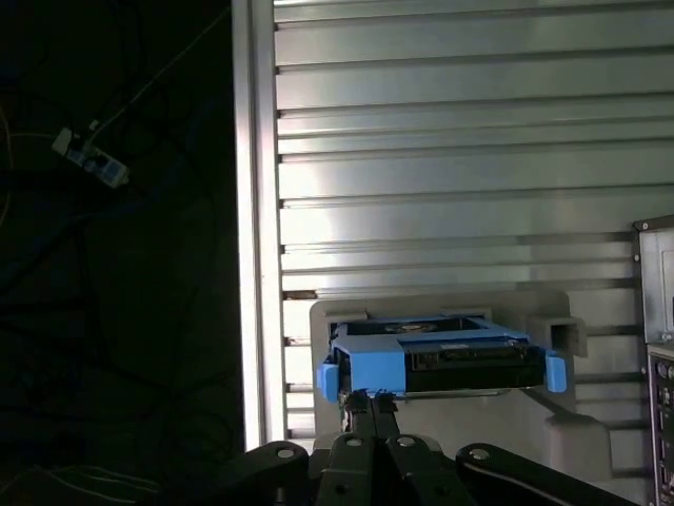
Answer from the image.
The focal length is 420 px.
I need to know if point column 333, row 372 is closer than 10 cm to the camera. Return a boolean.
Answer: False
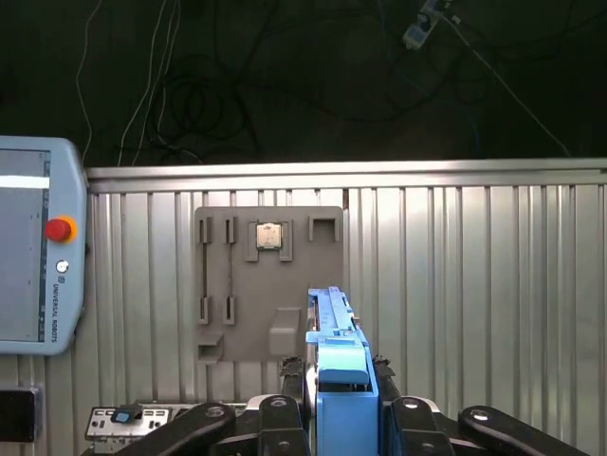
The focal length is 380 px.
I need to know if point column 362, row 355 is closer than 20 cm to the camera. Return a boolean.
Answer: True
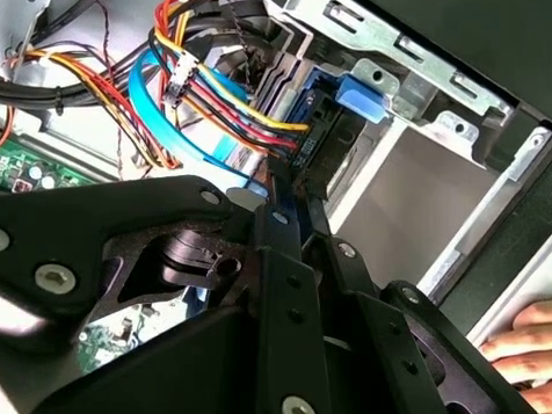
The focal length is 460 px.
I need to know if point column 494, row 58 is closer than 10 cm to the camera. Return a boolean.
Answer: False
